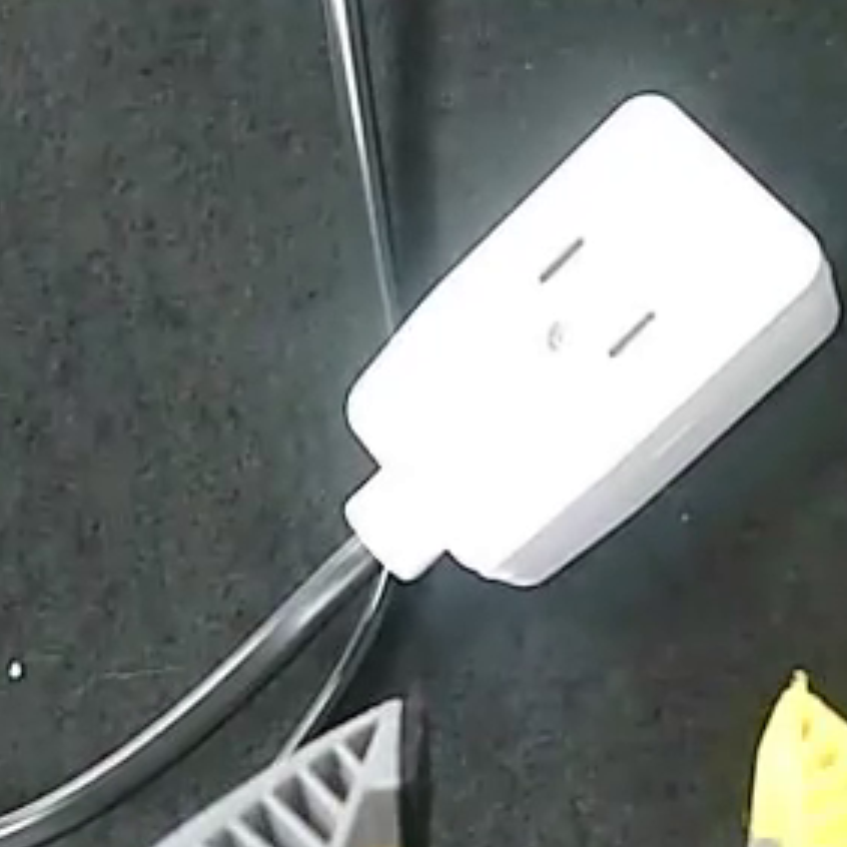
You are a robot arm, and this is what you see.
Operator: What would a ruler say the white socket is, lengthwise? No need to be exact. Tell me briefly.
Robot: Taking its longest dimension, the white socket measures about 56 mm.
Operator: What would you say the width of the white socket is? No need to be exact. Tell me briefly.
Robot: The estimated width of the white socket is 33 mm.
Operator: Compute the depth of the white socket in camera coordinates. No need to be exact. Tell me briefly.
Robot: From where the picture was taken, the white socket is about 142 mm away.
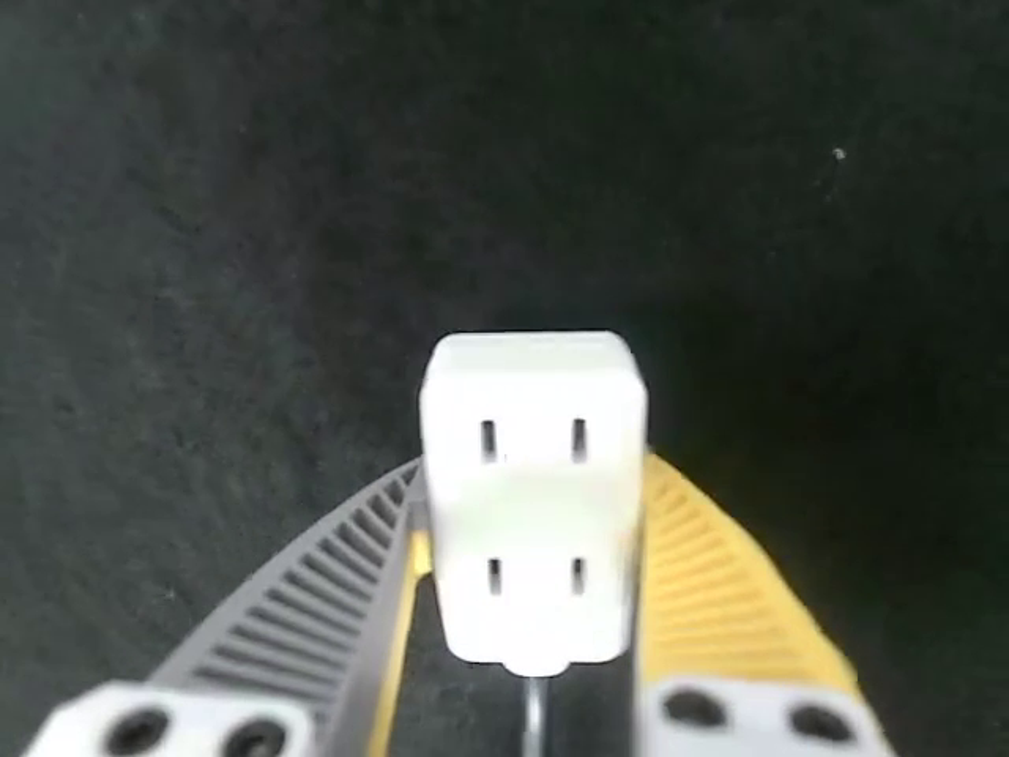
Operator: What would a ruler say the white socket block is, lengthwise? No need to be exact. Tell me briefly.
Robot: Taking its longest dimension, the white socket block measures about 53 mm.
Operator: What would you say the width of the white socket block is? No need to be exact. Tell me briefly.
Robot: The estimated width of the white socket block is 30 mm.
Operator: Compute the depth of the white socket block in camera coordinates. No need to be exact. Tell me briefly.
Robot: From where the picture was taken, the white socket block is about 94 mm away.
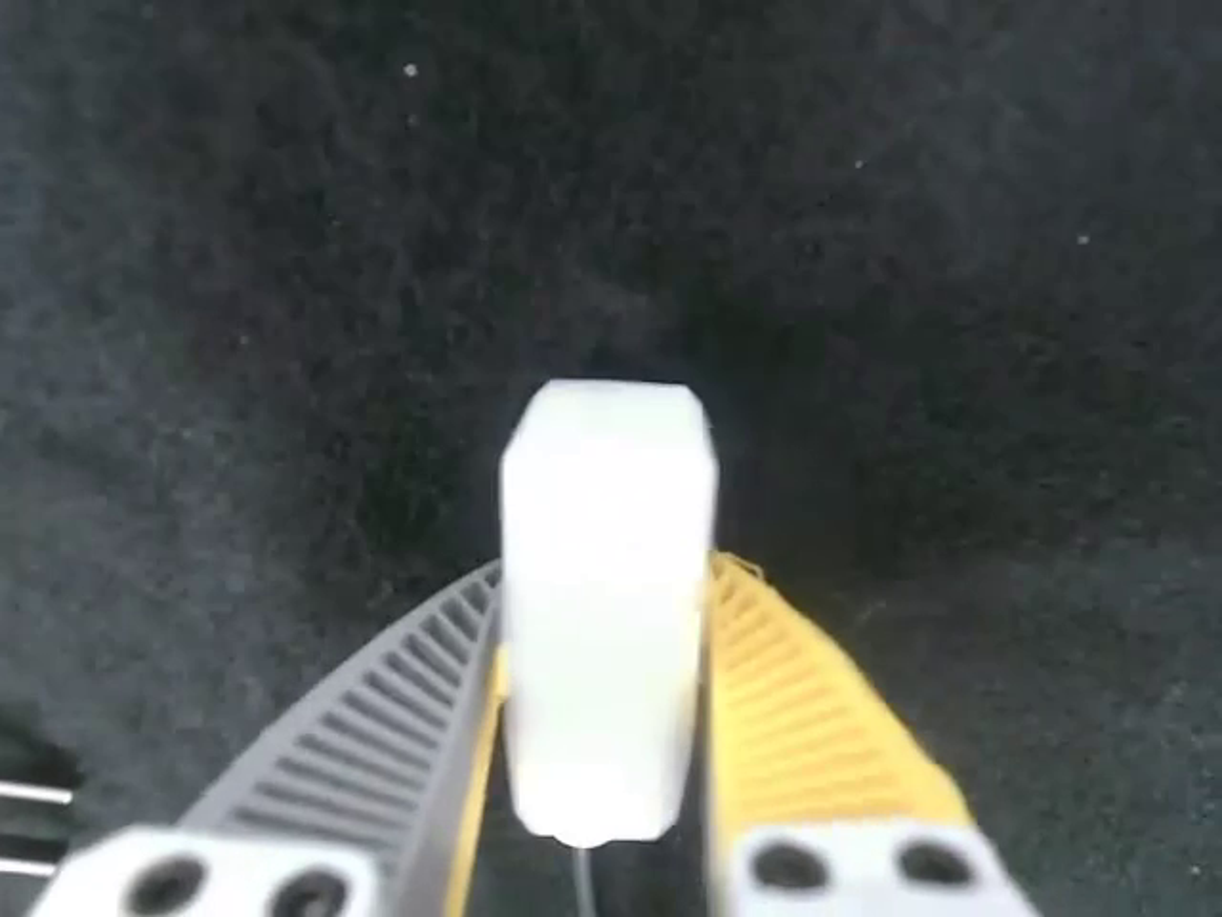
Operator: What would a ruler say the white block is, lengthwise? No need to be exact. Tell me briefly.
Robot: Taking its longest dimension, the white block measures about 60 mm.
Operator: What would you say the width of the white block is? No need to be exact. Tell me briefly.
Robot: The estimated width of the white block is 24 mm.
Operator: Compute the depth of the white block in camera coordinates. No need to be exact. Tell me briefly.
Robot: From where the picture was taken, the white block is about 102 mm away.
